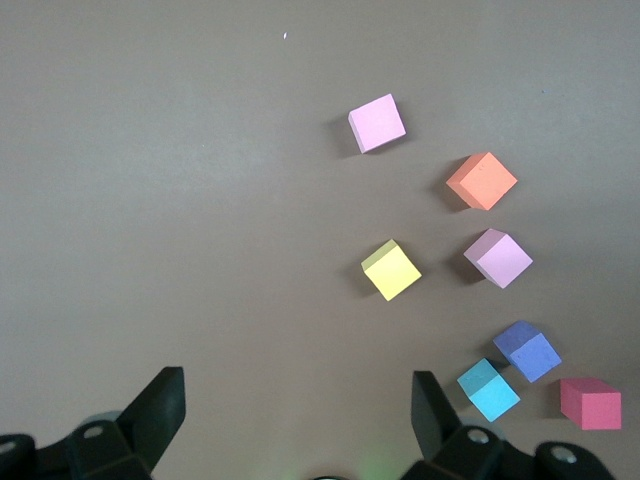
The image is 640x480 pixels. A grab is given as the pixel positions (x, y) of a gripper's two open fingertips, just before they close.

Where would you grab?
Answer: [[368, 285], [410, 252]]

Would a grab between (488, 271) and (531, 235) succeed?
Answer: No

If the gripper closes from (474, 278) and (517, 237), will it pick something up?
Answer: Yes

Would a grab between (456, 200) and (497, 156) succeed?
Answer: Yes

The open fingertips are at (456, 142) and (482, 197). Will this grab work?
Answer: No

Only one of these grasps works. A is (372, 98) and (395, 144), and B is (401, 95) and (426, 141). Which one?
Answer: A

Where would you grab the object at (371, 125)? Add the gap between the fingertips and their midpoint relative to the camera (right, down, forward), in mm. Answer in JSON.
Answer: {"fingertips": [[349, 137], [401, 114]], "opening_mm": 84, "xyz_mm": [77, -175, 571]}

